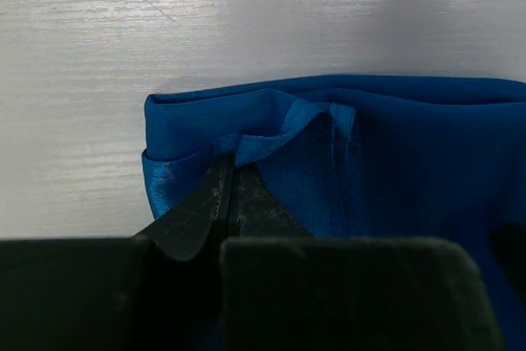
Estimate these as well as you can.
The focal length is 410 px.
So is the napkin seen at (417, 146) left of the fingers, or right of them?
Right

